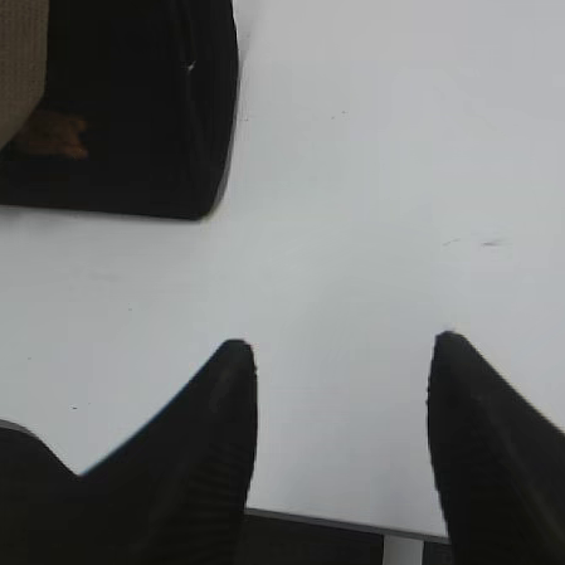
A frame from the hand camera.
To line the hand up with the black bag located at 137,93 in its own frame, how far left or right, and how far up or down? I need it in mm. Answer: left: 99mm, then up: 21mm
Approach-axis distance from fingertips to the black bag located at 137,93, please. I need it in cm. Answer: approximately 21.6cm
